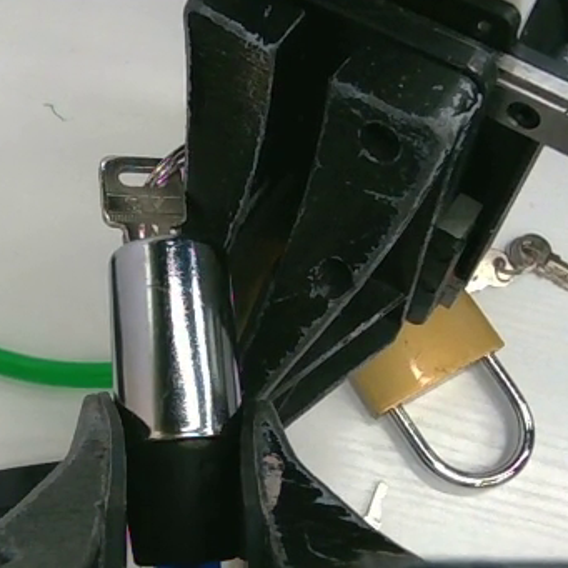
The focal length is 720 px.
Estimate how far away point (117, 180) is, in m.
0.152
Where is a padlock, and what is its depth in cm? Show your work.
Location: (453, 342)
Opposite edges: (405, 440), (504, 369)
Size in the image = √((504 − 405)² + (440 − 369)²) = 122 px
Real size ≈ 5.6 cm
Distance = focal length × real size ÷ size in the image = 720 × 5.6 ÷ 122 = 33.0 cm
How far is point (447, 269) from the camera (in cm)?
16.6
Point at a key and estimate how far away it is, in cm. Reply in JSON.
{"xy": [532, 255], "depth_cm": 34.3}
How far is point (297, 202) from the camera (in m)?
0.154
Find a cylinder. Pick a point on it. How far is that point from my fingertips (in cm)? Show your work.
Where the fingertips would meet: at (193, 413), depth ≈ 14.9 cm
Cylinder: at (174, 320), depth ≈ 13.2 cm
Ahead = object depth − fingertip depth = 13.2 − 14.9 = -1.7 cm
Right of the fingertips ≈ -0.3 cm
Down from the fingertips ≈ -1.9 cm
Distance = √(ahead² + right² + down²) = √((-1.7)² + (-0.3)² + (-1.9)²) = 2.6 cm
